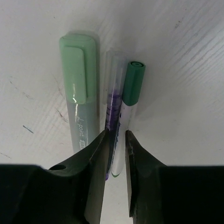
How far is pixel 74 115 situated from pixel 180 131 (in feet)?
0.298

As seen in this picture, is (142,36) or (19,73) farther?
(19,73)

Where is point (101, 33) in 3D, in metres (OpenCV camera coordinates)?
(-0.007, -0.051, 0.121)

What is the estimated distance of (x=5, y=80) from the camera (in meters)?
0.158

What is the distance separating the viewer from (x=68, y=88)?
13.2 centimetres

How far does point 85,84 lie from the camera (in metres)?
0.127

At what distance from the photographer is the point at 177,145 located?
6.42 inches

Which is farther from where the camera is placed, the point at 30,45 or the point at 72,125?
the point at 72,125

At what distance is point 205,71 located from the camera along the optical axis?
121 millimetres

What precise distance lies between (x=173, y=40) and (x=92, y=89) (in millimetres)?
64

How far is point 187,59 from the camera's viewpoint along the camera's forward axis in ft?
0.390

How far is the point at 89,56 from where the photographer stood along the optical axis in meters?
0.119

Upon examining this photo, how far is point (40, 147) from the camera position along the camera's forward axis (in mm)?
202

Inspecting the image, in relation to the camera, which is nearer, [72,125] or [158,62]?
[158,62]

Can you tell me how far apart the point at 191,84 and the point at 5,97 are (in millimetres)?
158

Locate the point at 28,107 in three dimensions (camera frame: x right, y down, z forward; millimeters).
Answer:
(-76, -4, 171)

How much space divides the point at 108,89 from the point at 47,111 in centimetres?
6.7
